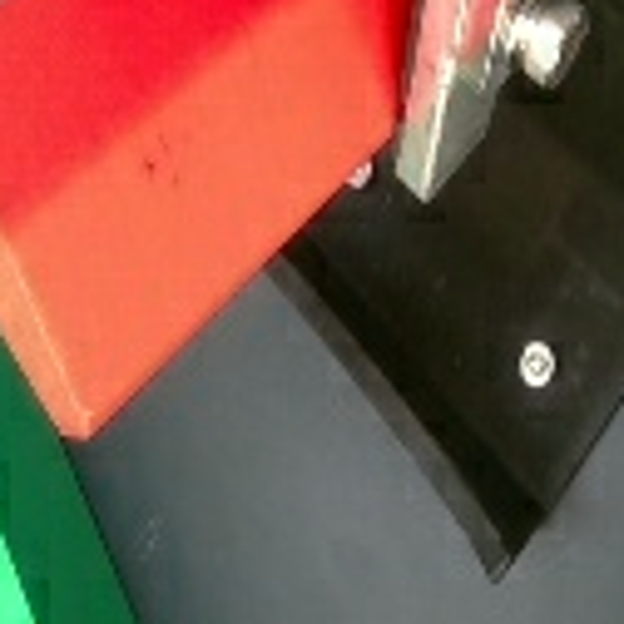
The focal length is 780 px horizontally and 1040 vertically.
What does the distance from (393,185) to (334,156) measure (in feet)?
0.471

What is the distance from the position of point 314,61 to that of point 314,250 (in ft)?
0.499

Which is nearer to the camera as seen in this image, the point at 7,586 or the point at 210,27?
the point at 210,27

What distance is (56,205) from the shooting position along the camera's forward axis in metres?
0.093

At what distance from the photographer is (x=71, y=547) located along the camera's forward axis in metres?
0.293

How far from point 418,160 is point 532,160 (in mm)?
130

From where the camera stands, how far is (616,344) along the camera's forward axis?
0.237 meters

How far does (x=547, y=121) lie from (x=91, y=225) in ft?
0.608

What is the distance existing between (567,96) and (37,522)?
214mm

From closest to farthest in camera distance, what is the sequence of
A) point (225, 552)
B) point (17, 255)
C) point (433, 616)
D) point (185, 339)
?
point (17, 255)
point (185, 339)
point (433, 616)
point (225, 552)

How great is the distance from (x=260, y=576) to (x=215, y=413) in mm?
47

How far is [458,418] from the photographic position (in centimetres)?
24.4

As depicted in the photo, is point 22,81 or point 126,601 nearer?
point 22,81

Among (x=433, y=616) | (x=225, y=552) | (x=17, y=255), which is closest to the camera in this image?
(x=17, y=255)

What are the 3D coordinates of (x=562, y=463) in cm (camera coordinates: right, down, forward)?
(7.5, 3.3, 24.2)

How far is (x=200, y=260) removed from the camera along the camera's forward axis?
0.111 meters

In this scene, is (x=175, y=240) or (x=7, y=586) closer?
(x=175, y=240)

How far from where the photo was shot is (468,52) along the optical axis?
0.372ft

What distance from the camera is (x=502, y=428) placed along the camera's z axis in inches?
9.77

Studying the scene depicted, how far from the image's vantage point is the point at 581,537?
24.5 centimetres

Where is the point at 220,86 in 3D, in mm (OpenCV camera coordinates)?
(-13, -23, 105)

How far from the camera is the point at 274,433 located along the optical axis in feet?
0.937

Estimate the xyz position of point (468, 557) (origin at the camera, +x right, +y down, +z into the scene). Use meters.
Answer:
(0.049, 0.058, 0.258)
